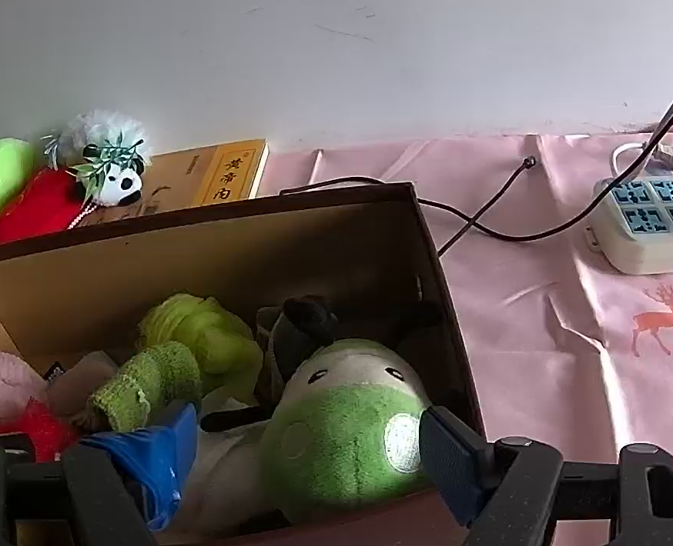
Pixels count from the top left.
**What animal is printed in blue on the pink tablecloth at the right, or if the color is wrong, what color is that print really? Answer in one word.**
Orange

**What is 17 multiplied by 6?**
It's 102.

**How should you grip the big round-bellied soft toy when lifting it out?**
Gently, around its body.

**Find the distance between the spot at (393, 277) and the camera. Tell me briefly.**
Looks like 14.9 inches.

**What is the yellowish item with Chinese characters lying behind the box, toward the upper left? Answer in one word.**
Book

